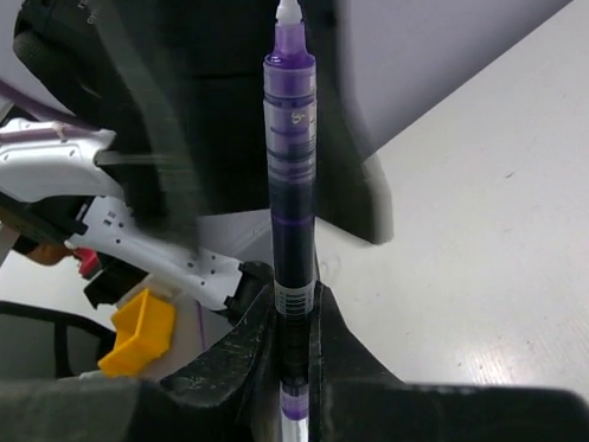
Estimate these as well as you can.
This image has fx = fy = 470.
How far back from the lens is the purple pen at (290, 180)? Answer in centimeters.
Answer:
9.4 centimeters
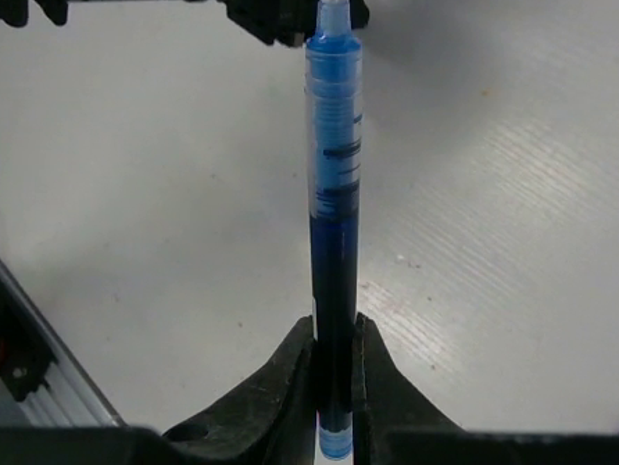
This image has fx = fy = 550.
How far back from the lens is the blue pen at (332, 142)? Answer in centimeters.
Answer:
9.2 centimeters
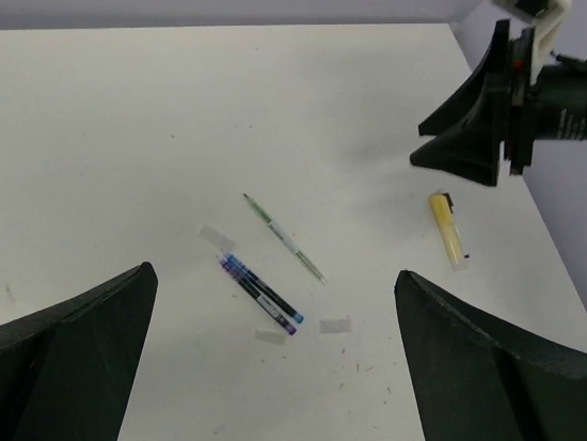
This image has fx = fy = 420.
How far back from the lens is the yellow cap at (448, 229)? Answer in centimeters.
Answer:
62.6 centimeters
